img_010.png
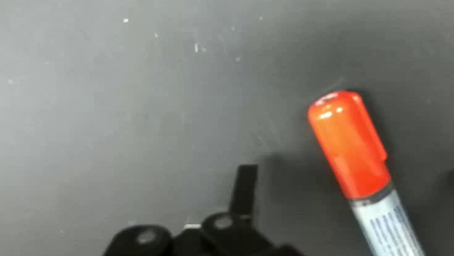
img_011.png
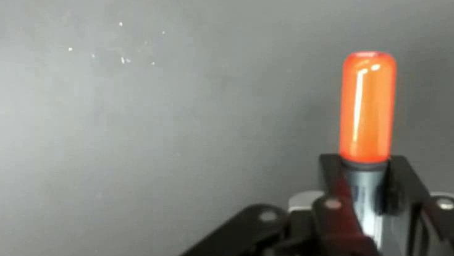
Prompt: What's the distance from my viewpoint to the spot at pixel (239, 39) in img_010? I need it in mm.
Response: 165 mm

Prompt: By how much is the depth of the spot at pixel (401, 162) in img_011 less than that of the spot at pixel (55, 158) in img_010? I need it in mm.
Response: 37 mm

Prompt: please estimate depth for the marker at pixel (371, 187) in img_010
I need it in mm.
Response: 154 mm

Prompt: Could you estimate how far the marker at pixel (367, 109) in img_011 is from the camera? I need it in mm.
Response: 150 mm

